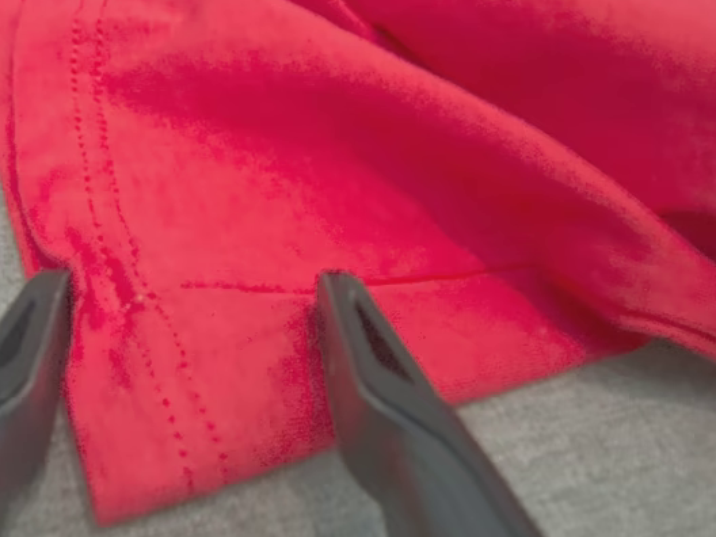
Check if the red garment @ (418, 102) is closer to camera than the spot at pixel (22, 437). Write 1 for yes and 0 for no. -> 0
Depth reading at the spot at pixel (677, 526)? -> ~0.121 meters
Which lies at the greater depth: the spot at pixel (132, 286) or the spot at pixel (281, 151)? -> the spot at pixel (281, 151)
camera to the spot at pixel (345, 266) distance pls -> ~0.123 meters
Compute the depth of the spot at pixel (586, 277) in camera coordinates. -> ~0.130 meters
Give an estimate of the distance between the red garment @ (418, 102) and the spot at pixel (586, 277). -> ~0.042 meters
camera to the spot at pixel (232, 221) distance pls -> ~0.119 meters
